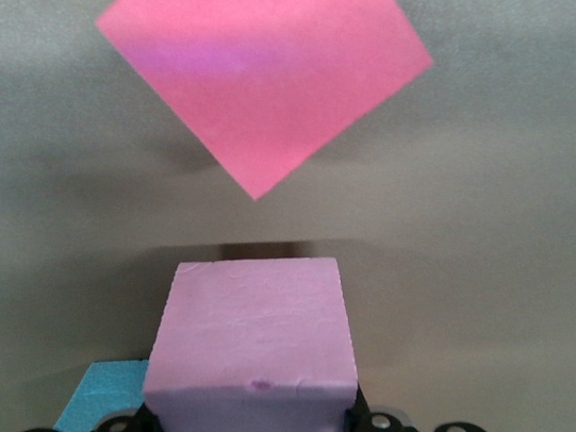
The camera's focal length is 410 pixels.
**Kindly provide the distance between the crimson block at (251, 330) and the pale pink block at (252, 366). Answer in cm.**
1.4 centimetres.

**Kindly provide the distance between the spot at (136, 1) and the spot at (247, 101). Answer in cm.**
3.5 centimetres.

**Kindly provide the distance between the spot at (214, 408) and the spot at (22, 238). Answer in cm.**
13.1 centimetres.

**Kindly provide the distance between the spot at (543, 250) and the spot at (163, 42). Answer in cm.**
18.5 centimetres.

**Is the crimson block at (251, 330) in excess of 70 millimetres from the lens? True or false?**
True.

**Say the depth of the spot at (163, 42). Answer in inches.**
4.1 inches.

